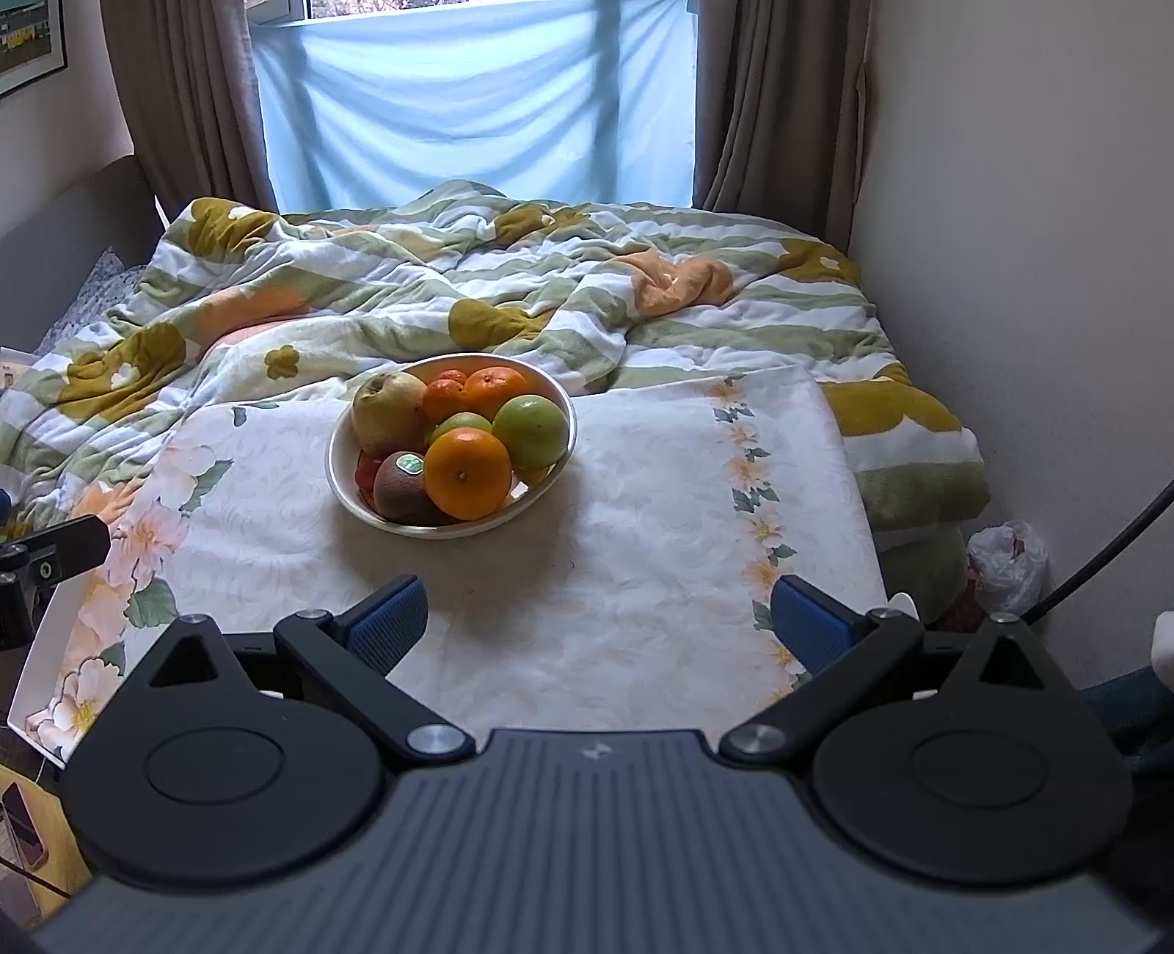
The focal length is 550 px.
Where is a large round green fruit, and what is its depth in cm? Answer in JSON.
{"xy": [532, 425], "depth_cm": 36.5}
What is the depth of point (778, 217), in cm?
136.8
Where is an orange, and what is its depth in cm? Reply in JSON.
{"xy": [467, 461], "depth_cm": 33.0}
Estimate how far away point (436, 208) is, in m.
1.208
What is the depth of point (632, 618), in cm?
33.6
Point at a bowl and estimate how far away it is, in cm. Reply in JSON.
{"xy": [344, 448], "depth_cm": 40.5}
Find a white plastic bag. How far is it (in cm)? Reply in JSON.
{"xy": [1009, 555], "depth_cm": 64.2}
